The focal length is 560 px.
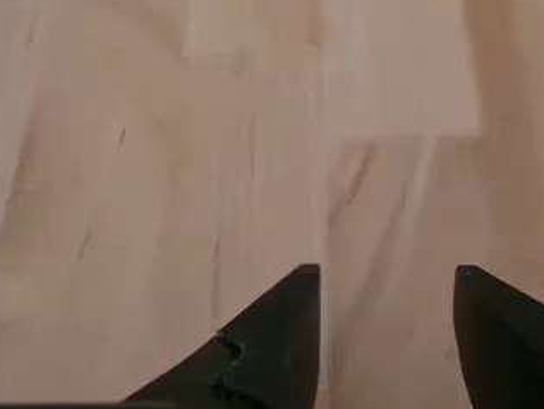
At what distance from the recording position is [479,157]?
152 millimetres

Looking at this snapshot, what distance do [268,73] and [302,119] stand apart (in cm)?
2.1

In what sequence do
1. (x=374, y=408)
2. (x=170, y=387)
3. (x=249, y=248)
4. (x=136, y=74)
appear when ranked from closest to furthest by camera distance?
(x=170, y=387) < (x=374, y=408) < (x=249, y=248) < (x=136, y=74)

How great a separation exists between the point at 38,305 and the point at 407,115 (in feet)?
0.373

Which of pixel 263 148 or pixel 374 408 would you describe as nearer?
pixel 374 408

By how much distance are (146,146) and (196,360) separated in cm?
11.0

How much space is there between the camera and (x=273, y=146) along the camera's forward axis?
0.163 metres

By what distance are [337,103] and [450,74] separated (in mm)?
36

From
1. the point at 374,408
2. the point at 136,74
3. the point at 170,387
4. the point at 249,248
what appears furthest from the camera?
the point at 136,74

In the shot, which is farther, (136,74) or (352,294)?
(136,74)

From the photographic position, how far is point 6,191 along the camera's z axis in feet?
0.562

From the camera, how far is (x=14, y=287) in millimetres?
158

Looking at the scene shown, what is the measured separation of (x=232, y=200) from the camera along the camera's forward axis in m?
0.158

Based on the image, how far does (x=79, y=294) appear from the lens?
15.4 centimetres

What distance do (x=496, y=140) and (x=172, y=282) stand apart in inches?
3.87

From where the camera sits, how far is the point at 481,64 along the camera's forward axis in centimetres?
16.4

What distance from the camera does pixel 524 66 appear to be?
0.161 meters

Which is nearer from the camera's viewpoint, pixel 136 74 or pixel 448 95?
pixel 448 95

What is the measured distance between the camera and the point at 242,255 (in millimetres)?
151

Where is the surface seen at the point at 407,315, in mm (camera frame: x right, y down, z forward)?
(34, 28, 137)

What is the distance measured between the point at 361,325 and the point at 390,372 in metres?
0.013

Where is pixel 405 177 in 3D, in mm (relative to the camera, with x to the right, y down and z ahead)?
(38, -7, 153)

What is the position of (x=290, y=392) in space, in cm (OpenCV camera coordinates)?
(0.3, 2.4, 7.2)
